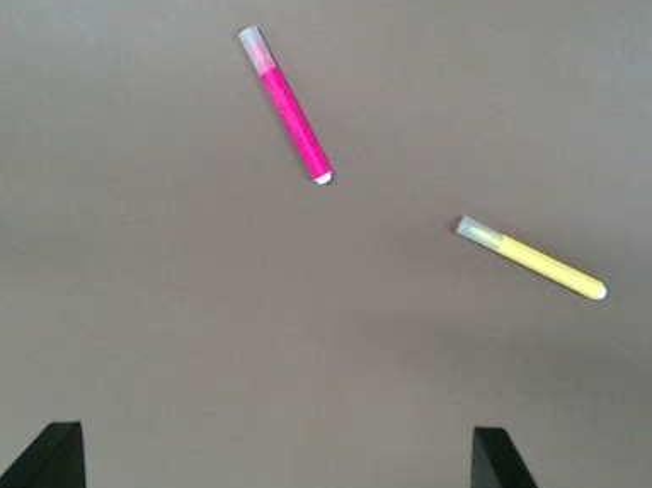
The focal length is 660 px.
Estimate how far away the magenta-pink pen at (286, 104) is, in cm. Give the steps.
Physical span ~ 13.3 cm
Edges: (247, 28), (326, 182)
Span in pixels = sqrt((326 - 247)**2 + (182 - 28)**2) = 173 px
Distance = focal length * physical span / span in pixels = 660 * 13.3 / 173 = 50.7 cm
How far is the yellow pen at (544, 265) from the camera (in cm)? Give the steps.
Physical span ~ 13.4 cm
Edges: (458, 223), (605, 295)
Span in pixels = sqrt((605 - 458)**2 + (295 - 223)**2) = 164 px
Distance = focal length * physical span / span in pixels = 660 * 13.4 / 164 = 53.9 cm
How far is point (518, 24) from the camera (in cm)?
50.3
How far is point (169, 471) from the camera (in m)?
0.587
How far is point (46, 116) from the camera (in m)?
0.528
